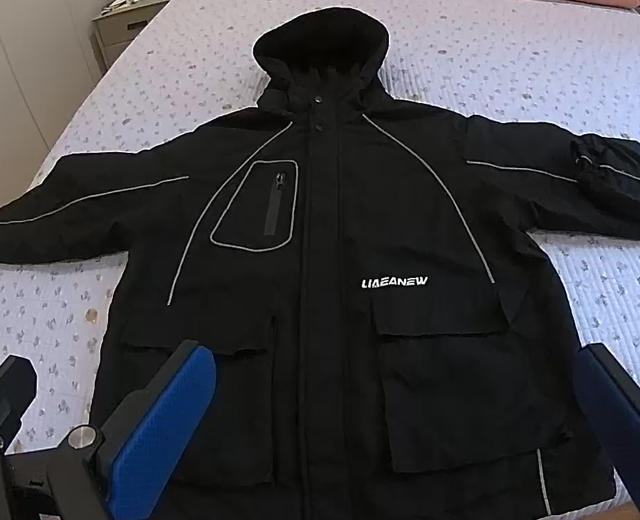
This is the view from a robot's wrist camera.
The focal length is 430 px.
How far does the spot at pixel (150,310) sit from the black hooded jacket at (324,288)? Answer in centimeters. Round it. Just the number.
23
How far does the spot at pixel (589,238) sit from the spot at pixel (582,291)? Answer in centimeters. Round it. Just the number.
10
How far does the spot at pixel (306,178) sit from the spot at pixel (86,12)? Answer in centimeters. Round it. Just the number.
200
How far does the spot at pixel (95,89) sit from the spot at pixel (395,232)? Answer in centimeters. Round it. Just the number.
100
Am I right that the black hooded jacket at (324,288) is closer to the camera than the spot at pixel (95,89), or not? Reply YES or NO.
YES.
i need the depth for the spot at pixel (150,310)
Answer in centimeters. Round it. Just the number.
53
